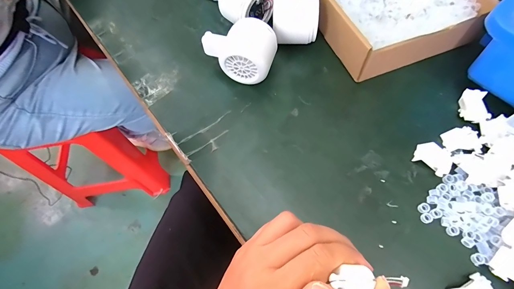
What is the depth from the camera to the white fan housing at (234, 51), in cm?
32.4
